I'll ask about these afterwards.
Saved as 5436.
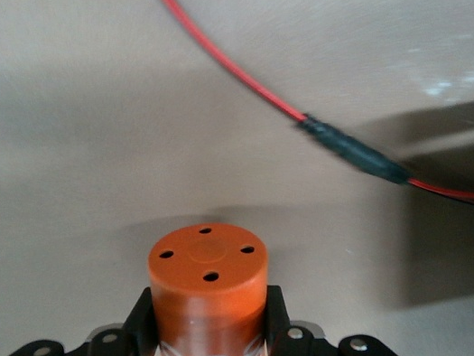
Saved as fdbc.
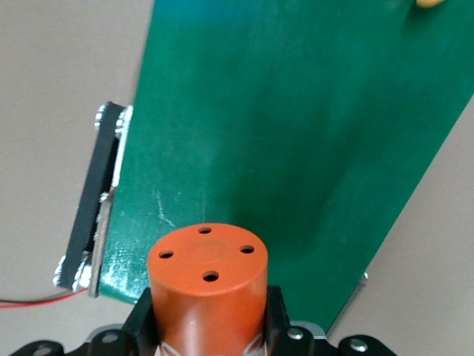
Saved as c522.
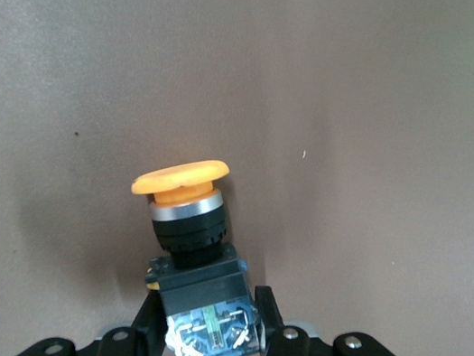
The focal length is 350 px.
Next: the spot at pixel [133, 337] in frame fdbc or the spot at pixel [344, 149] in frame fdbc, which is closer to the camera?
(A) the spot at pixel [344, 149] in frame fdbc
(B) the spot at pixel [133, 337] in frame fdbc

B

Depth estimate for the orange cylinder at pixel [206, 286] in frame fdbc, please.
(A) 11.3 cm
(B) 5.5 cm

A

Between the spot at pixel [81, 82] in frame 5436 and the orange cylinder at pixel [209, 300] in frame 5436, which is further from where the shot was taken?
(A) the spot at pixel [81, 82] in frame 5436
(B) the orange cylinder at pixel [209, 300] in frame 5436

A

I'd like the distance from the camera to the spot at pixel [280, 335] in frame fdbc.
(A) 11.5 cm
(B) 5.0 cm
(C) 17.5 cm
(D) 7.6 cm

A

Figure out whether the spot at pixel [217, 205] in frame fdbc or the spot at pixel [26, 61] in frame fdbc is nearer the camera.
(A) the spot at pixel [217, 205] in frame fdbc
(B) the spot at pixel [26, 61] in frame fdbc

A

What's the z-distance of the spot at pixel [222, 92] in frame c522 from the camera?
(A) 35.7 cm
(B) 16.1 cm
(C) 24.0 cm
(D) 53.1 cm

B

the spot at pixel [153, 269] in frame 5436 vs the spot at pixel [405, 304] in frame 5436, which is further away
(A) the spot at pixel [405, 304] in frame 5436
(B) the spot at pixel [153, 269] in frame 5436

A

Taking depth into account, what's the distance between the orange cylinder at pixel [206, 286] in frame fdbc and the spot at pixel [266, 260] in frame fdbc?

2.6 cm

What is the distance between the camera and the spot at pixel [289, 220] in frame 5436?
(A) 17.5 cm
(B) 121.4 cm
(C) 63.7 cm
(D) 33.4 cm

A

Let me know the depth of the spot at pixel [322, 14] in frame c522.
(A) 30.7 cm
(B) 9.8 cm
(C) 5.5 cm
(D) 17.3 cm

D

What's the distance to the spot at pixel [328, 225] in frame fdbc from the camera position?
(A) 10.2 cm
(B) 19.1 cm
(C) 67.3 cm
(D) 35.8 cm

B

